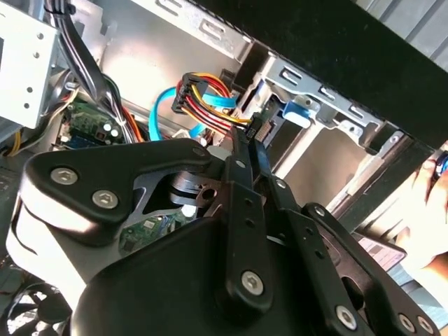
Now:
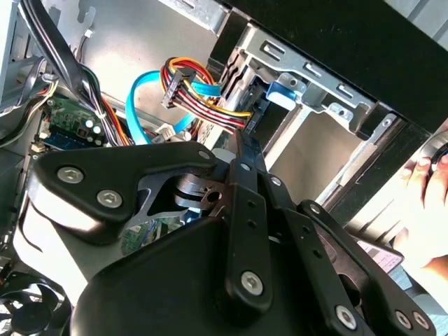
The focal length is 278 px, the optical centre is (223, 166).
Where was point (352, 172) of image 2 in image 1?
[360, 183]
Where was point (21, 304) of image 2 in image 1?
[45, 295]
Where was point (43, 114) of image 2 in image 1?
[64, 118]
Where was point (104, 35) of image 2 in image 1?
[122, 44]
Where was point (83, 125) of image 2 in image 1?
[101, 129]
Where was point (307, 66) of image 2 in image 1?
[322, 89]
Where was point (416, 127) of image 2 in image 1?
[421, 144]
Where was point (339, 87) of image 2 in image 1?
[351, 108]
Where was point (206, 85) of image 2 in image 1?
[223, 97]
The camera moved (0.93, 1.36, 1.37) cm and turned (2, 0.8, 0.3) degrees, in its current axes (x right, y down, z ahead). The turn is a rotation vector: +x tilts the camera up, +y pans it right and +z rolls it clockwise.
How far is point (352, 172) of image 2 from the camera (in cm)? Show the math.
In image 1: (360, 183)
Lens distortion: small
Without the rotation = (360, 183) rotated by (-2, -0.8, -0.3) degrees = (356, 192)
Disparity in y = 192 - 172 = 20 px
Pixels from centre = 192 - 166 = 26 px
Depth = (focal length * move down - pixels from centre * move ahead) / disparity = (278 * 1.36 - 26 * 1.37) / 20 = (378.08 - 35.62) / 20 = 342.46 / 20 = 17.1 cm
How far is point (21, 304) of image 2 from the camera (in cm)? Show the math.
In image 1: (45, 295)
Lens distortion: small
Without the rotation = (45, 295) rotated by (-2, -0.8, -0.3) degrees = (37, 309)
Disparity in x = 37 - 21 = 16 px
Pixels from centre = 37 - 223 = -186 px
Depth = (focal length * move right - pixels from centre * move ahead) / disparity = (278 * 0.93 - (-186) * 1.37) / 16 = (258.54 - (-254.82)) / 16 = 513.36 / 16 = 32.1 cm
